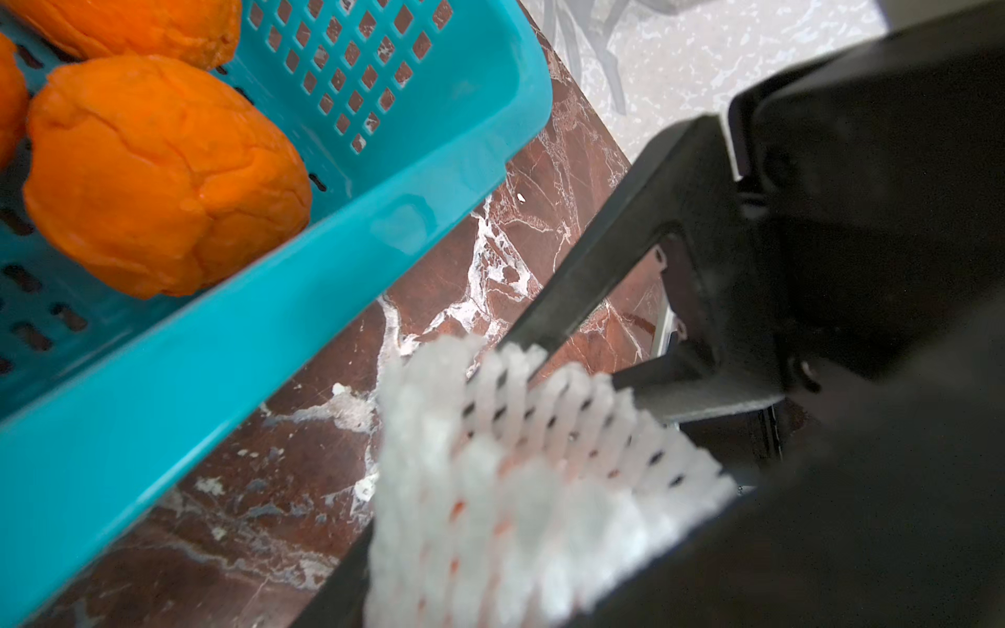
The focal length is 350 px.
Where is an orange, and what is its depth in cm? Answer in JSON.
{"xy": [169, 184], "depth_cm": 8.8}
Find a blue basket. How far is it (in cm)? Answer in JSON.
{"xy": [406, 114], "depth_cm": 15.4}
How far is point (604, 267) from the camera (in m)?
0.074
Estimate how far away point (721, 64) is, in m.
0.384
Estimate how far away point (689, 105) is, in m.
0.419
